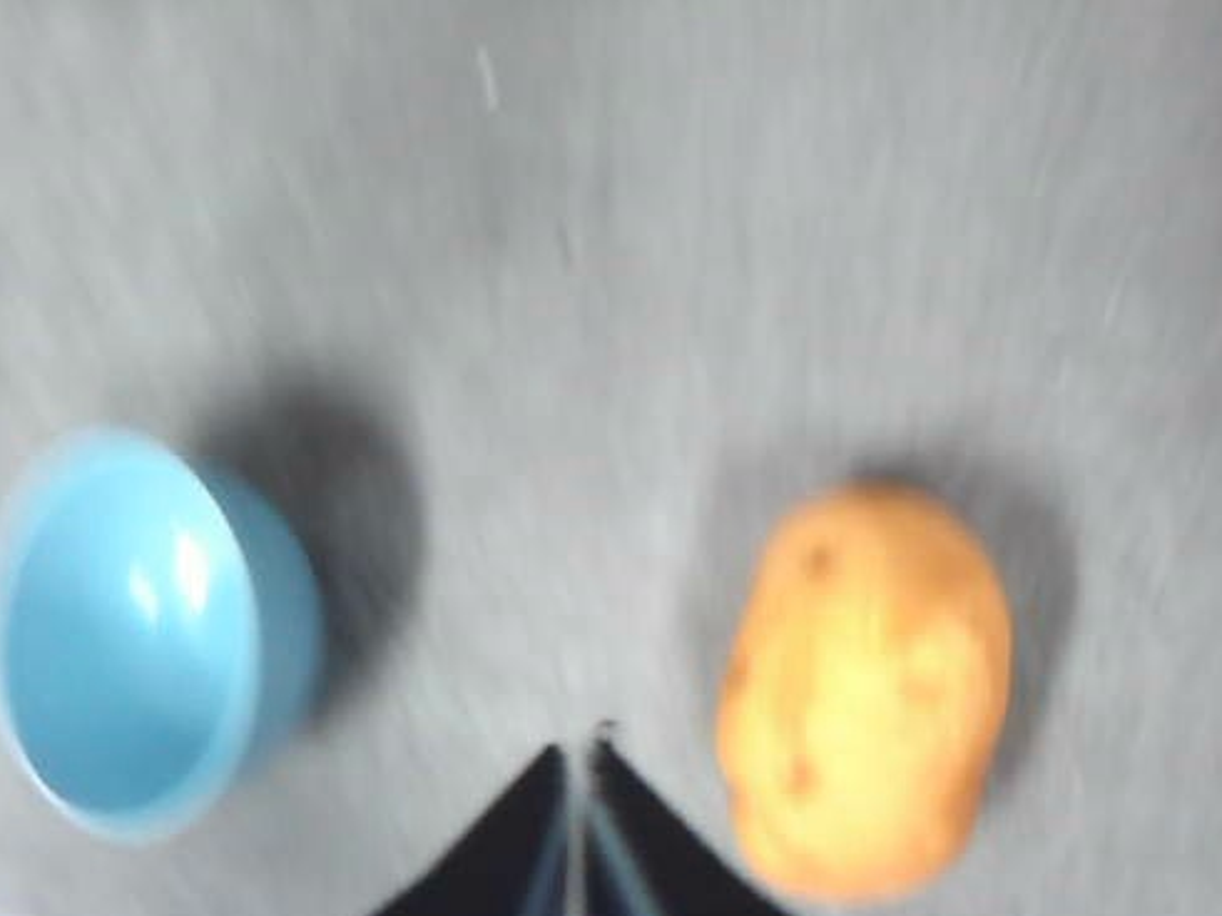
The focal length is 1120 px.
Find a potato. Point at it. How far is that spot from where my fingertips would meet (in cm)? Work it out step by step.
Where the fingertips would meet: at (586, 768), depth ≈ 13.4 cm
Potato: at (864, 690), depth ≈ 23.6 cm
Forward = object depth − fingertip depth = 23.6 − 13.4 = 10.2 cm
Right of the fingertips ≈ 5.8 cm
Down from the fingertips ≈ 0.3 cm
Distance = √(forward² + right² + down²) = √(10.2² + 5.8² + 0.3²) = 11.7 cm
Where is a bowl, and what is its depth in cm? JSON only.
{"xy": [145, 633], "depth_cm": 40.2}
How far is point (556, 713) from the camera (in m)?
0.332
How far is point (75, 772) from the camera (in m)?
0.360
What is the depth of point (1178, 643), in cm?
25.4
